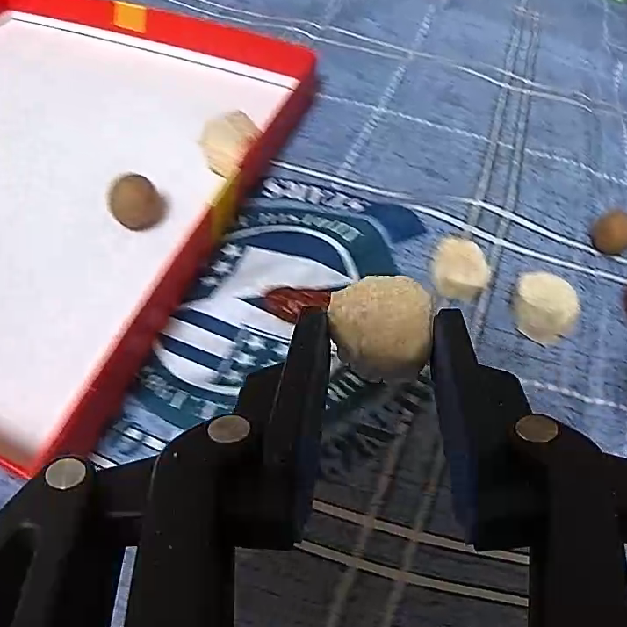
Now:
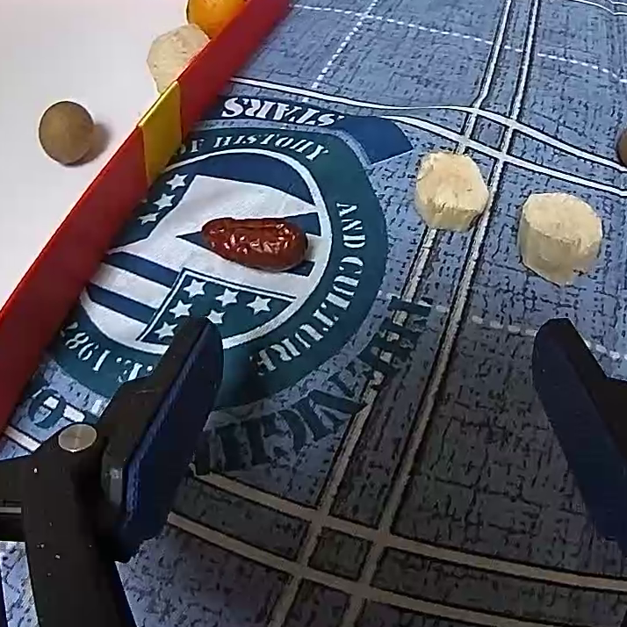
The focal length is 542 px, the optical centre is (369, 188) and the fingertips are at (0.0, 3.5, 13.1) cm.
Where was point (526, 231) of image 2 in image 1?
[519, 303]
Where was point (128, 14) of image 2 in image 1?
[171, 90]
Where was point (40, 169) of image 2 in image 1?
[104, 231]
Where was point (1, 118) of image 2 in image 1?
[56, 177]
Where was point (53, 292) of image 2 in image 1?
[137, 341]
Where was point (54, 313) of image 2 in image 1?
[136, 358]
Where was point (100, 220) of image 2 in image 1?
[177, 282]
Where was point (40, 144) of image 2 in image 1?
[108, 209]
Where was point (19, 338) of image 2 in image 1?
[115, 378]
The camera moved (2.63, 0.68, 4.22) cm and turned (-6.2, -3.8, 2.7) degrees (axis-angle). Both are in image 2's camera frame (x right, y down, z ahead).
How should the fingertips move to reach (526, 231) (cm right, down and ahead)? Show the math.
Same point in image 1: (519, 303)
Lens distortion: too large to triangulate
Estimated depth ≈ 16.3 cm
Right of the camera ≈ 4.9 cm
Down from the camera ≈ 1.3 cm
Offset = (right, down, depth) - fingertips = (4.9, 1.3, 16.3) - (0.0, 3.5, 13.1) = (4.9, -2.2, 3.2) cm
Between the fingers? no
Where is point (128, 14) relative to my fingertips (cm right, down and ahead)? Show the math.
Same point in image 1: (171, 90)
Lens distortion: too large to triangulate
Estimated depth ≈ 25.2 cm
Right of the camera ≈ -12.5 cm
Down from the camera ≈ -9.1 cm
Offset = (right, down, depth) - fingertips = (-12.5, -9.1, 25.2) - (0.0, 3.5, 13.1) = (-12.5, -12.6, 12.1) cm
Between the fingers? no
